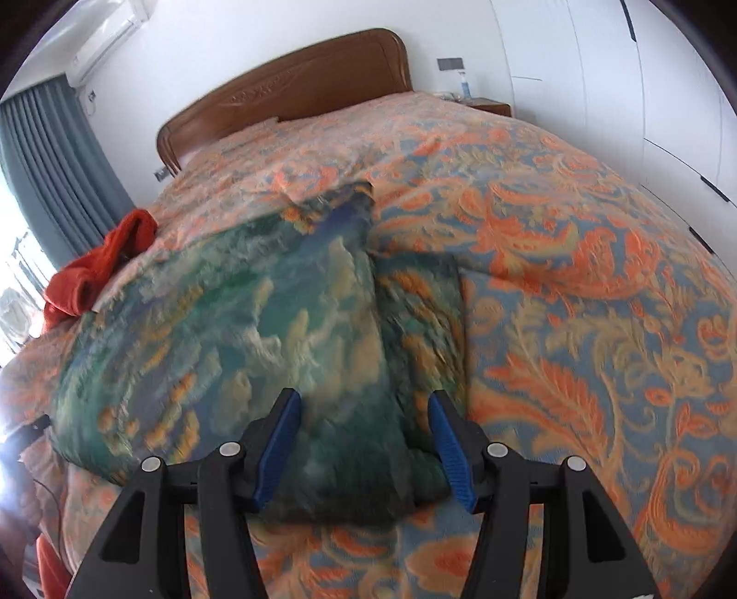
Query: camera to the spot at <512, 198> distance pls
a. 23.8 centimetres
b. 12.3 centimetres
Result: a
Query: camera to the spot at <144, 390> distance pls
a. 61.3 centimetres
b. 14.8 centimetres
c. 38.2 centimetres
d. 23.7 centimetres
Result: b
Query: camera to the spot at <167, 523> distance pls
a. 2.1 centimetres
b. 4.6 centimetres
Result: b
Query: camera to the spot at <344, 132> distance pls
a. 41.6 centimetres
b. 70.7 centimetres
Result: b
Query: camera to the spot at <351, 351> distance pls
a. 23.0 centimetres
b. 12.6 centimetres
Result: b
Query: camera to the spot at <548, 159> distance pls
a. 18.6 centimetres
b. 26.7 centimetres
Result: b
